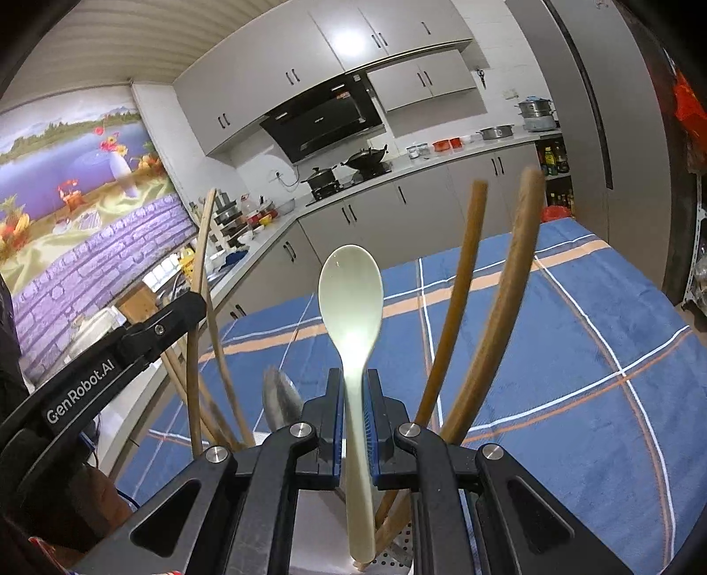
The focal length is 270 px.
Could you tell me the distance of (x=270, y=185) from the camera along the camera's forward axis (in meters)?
2.344

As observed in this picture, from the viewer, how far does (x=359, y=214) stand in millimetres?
1918

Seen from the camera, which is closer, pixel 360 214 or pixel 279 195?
pixel 360 214

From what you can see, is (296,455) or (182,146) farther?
(182,146)

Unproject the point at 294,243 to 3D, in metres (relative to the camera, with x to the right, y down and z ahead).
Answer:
(-0.381, -0.440, 1.846)

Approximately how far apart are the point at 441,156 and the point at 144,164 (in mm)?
2081

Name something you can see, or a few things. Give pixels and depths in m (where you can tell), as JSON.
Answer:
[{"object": "metal holder", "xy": [393, 562]}, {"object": "pale green spoon", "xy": [350, 292], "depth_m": 0.139}, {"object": "metal spoon", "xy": [279, 398], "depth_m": 0.138}]

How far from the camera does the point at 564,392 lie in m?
0.168

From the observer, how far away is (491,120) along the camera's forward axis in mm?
1719

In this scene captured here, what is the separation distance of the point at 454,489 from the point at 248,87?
8.008 ft

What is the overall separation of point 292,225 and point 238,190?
880mm

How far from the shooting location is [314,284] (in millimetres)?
1976

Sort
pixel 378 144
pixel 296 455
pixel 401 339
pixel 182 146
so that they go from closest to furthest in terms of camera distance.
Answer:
pixel 296 455 < pixel 401 339 < pixel 182 146 < pixel 378 144

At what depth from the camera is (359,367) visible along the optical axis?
120 millimetres

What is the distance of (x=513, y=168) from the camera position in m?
1.523

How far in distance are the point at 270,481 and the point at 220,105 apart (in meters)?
2.529

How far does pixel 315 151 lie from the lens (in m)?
2.071

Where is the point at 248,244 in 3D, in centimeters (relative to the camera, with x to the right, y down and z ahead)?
(-67.8, -41.3, 172.0)
